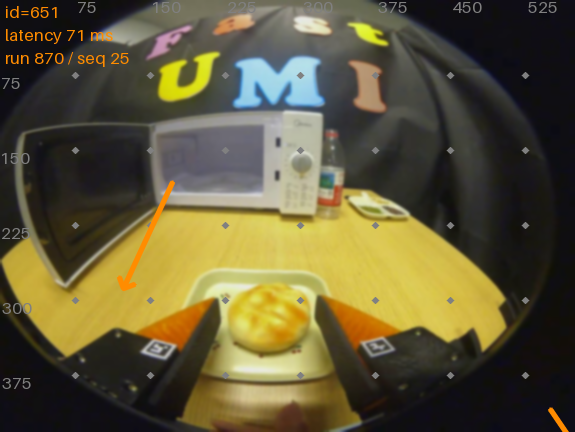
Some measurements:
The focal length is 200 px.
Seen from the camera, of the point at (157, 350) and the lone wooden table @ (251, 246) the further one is the lone wooden table @ (251, 246).
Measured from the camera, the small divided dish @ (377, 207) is 0.510 m away.
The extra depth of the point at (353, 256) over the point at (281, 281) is 0.073 m.
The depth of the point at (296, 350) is 0.137 m.
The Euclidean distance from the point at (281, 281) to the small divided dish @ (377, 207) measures 0.400 m.
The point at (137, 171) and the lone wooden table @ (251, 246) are 0.310 m apart.
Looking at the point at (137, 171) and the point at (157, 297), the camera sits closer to the point at (157, 297).
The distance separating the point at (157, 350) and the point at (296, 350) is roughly 0.129 m.
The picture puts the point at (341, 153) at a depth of 0.399 m.
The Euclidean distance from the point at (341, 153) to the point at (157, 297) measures 0.441 m.
